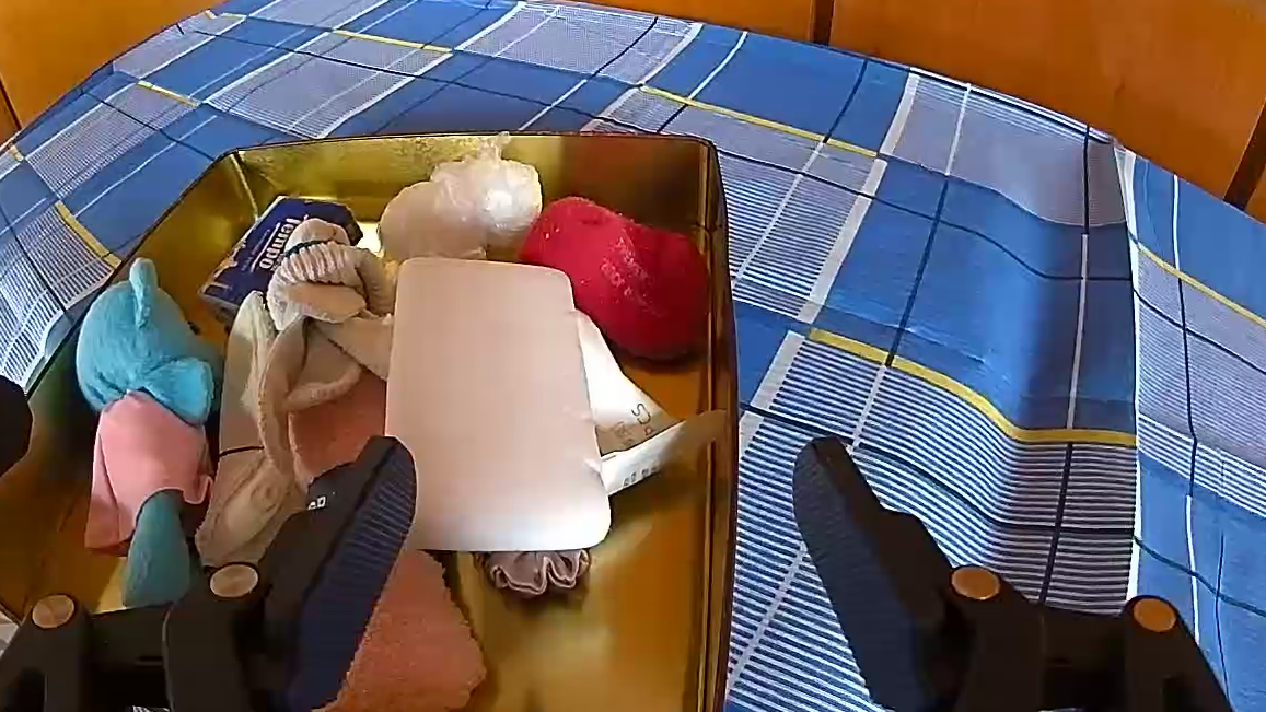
If the robot visits the red plush @ [629, 277] first and then the blue plush toy @ [137, 353], which way does it travel between them, right or left?
a. left
b. right

a

If the arm must approach the flat white pack @ [492, 397] from the side without crossing over the blue plush toy @ [137, 353] in the image, should it come from the left or right?
a. left
b. right

b

If the gripper were lined up over the pink fuzzy sock @ [410, 649] but meant to reach the red plush @ [629, 277], which way should it shift in the image, left or right?
a. left
b. right

b

